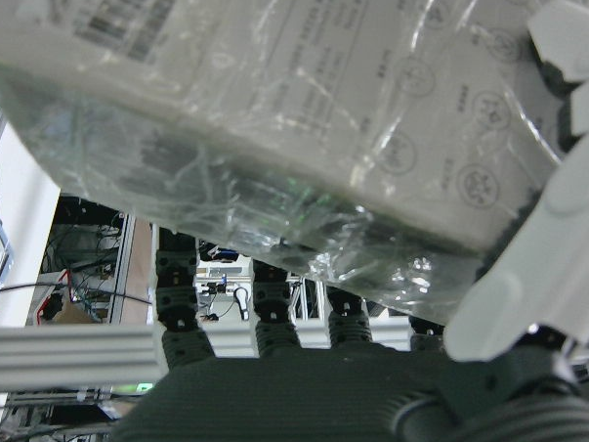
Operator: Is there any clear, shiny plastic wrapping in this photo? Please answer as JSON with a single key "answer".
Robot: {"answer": "yes"}
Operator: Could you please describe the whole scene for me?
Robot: A package in clear, shiny plastic with printed text and round symbols fills much of the upper part of the view. Black, jointed gripper fingers reach up from a dark part at the bottom, and a white, rounded part is at the right. Behind them is a cluttered workspace with cables, pale rails and assorted equipment.
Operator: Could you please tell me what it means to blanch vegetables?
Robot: Boiling them briefly, then cooling them quickly.
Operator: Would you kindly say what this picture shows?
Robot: It shows a close-up view of a robotic hand with black jointed fingers near a plastic-wrapped package with printed markings, with a cluttered workspace behind.
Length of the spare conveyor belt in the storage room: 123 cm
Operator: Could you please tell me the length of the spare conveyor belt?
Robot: The spare conveyor belt is 123 cm long.
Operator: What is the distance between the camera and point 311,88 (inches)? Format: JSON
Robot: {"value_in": 4.2}
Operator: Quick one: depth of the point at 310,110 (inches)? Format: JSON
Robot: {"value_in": 4.1}
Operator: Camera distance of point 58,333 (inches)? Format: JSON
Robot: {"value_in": 21.6}
